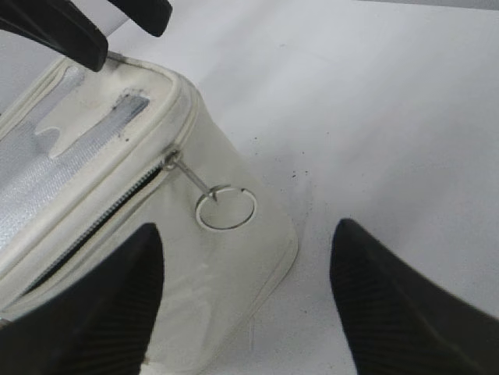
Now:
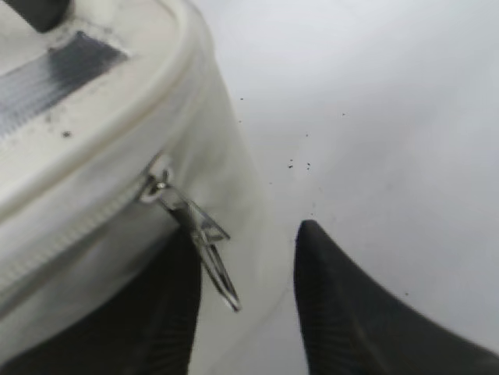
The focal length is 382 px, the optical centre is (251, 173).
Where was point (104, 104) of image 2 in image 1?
[139, 125]
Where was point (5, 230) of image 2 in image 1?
[107, 180]
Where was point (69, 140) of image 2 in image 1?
[128, 141]
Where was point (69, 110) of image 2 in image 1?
[125, 131]
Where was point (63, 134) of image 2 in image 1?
[125, 140]
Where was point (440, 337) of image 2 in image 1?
on the gripper
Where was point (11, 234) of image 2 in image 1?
[109, 182]
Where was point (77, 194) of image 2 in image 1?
[133, 162]
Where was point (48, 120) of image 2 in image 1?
[119, 136]
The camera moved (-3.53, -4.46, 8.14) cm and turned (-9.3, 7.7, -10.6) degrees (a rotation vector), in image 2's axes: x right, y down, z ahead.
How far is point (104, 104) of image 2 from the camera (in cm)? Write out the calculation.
Match in image 1: (139, 125)
Lens distortion: small
Corrected for the turn = (139, 125) rotated by (9.3, -7.7, 10.6) degrees = (93, 29)
Disparity in y = 29 - 104 = -75 px
Pixels from centre = 29 - 173 = -144 px
Depth = (focal length * move down - pixels from centre * move ahead) / disparity = (382 * (-4.46) - (-144) * 8.14) / (-75) = (-1703.72 - (-1172.16)) / (-75) = -531.56 / (-75) = 7.1 cm
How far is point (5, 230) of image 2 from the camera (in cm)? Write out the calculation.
Match in image 1: (107, 180)
Lens distortion: small
Corrected for the turn = (107, 180) rotated by (9.3, -7.7, 10.6) degrees = (49, 82)
Disparity in y = 82 - 230 = -148 px
Pixels from centre = 82 - 173 = -91 px
Depth = (focal length * move down - pixels from centre * move ahead) / disparity = (382 * (-4.46) - (-91) * 8.14) / (-148) = (-1703.72 - (-740.74)) / (-148) = -962.98 / (-148) = 6.5 cm
